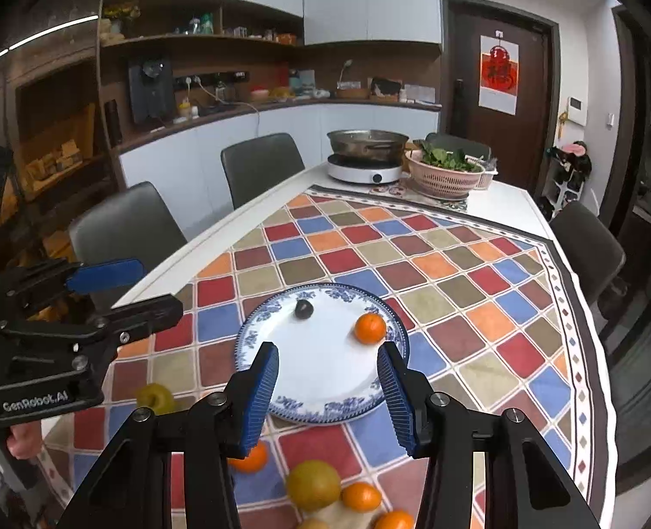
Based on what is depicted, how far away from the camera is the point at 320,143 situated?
75.44 inches

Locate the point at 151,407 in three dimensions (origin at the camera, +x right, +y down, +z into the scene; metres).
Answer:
(-0.188, 0.151, 0.210)

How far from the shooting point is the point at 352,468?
202 millimetres

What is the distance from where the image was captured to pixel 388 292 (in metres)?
0.40

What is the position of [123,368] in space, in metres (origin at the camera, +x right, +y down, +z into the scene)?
(-0.295, 0.147, 0.284)

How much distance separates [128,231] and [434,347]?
2.925 feet

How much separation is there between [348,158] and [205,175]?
2.279 ft

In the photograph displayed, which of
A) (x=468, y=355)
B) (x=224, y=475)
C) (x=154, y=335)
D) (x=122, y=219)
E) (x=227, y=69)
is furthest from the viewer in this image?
(x=227, y=69)

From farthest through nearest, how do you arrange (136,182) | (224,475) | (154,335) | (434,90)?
(434,90) > (136,182) > (154,335) > (224,475)

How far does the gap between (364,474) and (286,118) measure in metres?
1.73

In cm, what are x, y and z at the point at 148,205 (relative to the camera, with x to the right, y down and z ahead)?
(-59.6, -20.5, 74.1)

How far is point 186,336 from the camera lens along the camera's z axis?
34.1 centimetres

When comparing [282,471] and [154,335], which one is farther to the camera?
[154,335]

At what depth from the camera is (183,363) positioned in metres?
0.30

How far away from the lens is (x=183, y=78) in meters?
1.10

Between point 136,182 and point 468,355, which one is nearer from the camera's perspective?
point 468,355

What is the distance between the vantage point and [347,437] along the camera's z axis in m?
0.23

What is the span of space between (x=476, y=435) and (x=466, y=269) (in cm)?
44.6

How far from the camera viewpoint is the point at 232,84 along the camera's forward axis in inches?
55.84

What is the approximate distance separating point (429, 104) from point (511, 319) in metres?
1.88

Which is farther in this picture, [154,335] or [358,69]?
[358,69]

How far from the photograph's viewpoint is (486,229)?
0.57 metres

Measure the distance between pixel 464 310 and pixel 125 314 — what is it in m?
0.41
